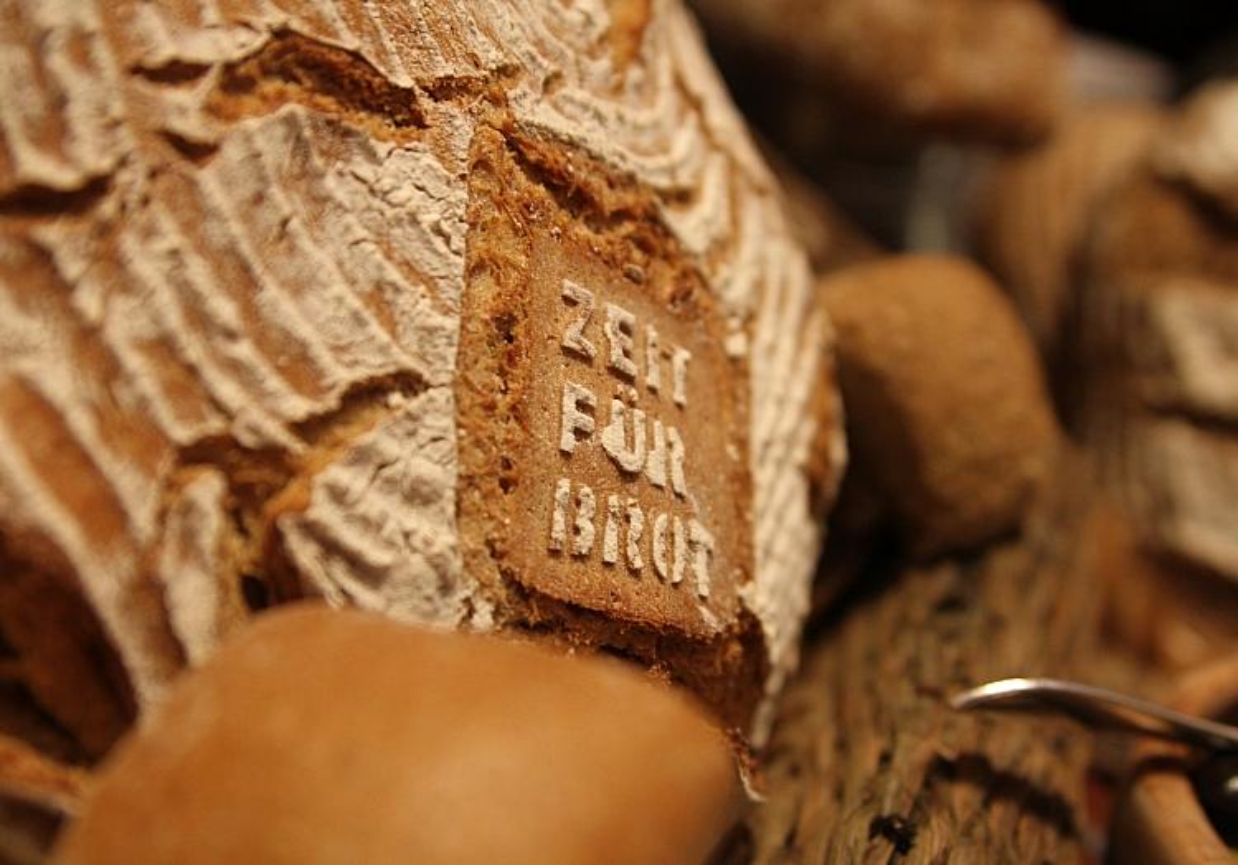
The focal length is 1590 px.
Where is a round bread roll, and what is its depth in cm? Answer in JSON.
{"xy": [940, 398], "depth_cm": 36.4}
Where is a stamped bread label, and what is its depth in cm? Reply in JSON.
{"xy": [614, 421], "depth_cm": 27.3}
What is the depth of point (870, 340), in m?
0.359
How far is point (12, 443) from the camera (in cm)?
22.6
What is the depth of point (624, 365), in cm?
27.7
